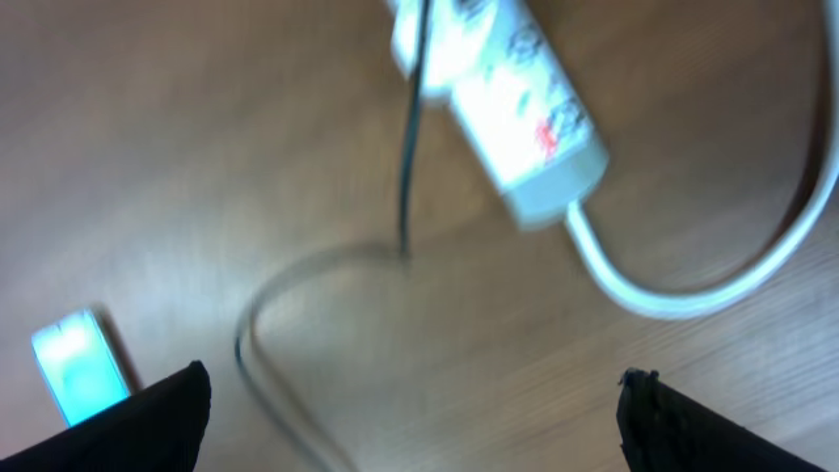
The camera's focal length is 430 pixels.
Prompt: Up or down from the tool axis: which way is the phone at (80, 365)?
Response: down

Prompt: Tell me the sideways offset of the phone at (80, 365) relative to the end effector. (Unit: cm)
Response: 27.6 left

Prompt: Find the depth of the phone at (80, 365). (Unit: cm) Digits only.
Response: 34.6

